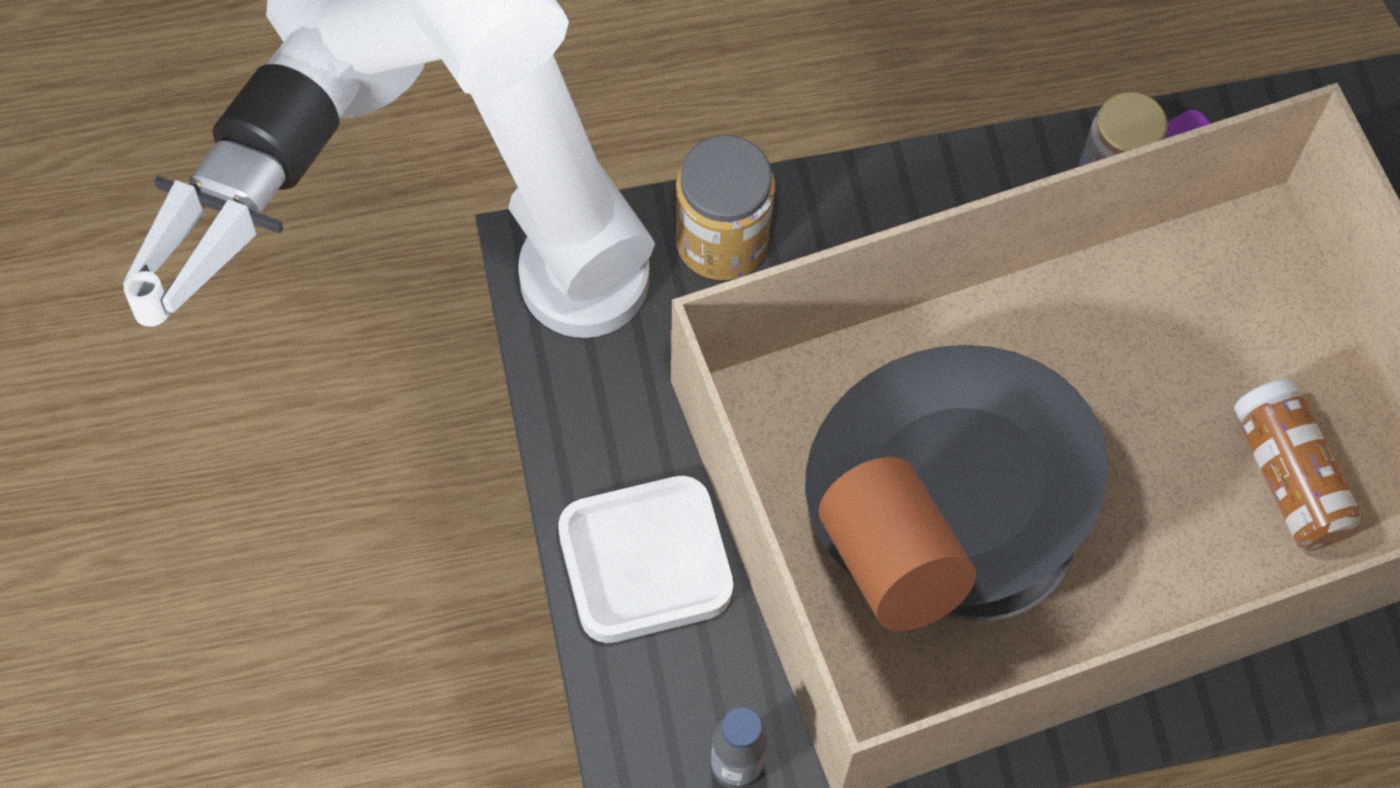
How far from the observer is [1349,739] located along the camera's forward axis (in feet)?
8.730

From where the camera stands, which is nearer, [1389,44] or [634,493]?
[634,493]

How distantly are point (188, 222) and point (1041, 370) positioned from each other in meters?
0.720

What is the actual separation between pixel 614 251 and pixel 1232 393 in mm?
562

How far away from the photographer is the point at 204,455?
9.065 feet

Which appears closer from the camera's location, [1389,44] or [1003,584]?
[1003,584]

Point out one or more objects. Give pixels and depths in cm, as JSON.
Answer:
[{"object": "tray", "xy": [645, 559], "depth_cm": 208.6}]

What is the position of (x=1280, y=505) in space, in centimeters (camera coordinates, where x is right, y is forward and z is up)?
(49.2, 208.2, -9.5)

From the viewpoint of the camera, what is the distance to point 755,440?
212.9 cm

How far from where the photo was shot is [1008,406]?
81.42 inches

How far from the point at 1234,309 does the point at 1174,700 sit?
0.366 metres

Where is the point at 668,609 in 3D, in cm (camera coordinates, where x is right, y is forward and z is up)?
(-2.7, 207.0, -18.2)

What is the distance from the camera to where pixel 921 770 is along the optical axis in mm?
2009

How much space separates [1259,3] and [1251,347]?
0.969 m

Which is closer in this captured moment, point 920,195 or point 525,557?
point 920,195

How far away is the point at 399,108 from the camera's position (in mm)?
2936

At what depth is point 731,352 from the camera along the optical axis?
6.976ft

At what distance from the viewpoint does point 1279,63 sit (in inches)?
117.34
